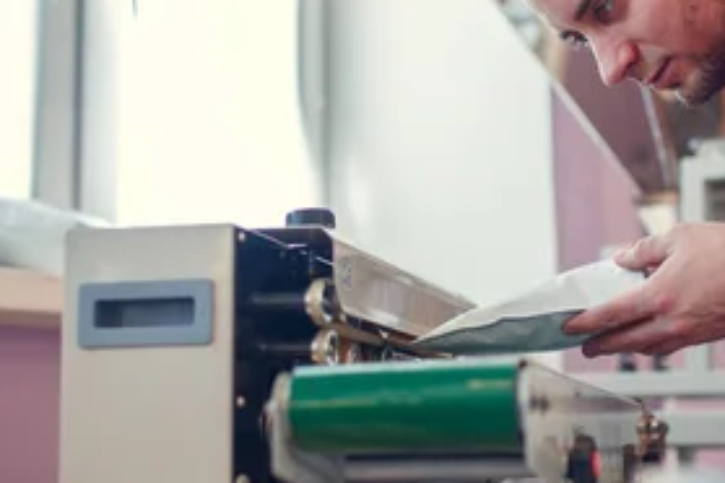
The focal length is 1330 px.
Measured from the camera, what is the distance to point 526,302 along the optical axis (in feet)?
3.25

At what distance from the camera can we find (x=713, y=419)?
1990mm

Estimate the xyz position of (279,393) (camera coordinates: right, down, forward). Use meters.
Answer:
(-0.05, 0.09, 0.81)

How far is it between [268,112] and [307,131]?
12 centimetres

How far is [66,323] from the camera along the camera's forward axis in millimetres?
929

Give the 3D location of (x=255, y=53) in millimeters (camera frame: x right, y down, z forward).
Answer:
(-184, -329, 2353)

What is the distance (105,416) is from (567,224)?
1.53 m

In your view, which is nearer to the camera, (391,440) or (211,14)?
(391,440)

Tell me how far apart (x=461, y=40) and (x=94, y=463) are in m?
1.62

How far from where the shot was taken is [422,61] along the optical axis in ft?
7.99

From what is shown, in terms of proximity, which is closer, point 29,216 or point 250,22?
point 29,216

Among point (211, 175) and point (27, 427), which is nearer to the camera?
point (27, 427)

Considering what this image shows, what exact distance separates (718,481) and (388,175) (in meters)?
1.94

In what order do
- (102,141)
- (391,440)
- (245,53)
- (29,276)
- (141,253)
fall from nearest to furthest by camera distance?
(391,440)
(141,253)
(29,276)
(102,141)
(245,53)

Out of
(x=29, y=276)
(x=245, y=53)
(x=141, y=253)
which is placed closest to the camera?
(x=141, y=253)

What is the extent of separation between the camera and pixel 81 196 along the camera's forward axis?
193cm

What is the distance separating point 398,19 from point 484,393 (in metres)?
1.80

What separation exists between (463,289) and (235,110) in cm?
50

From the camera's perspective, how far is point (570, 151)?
7.71ft

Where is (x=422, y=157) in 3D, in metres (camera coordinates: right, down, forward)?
(0.11, -0.15, 2.41)

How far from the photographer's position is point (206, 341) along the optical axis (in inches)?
35.0

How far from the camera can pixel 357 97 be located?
8.18ft

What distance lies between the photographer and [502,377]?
0.74 metres
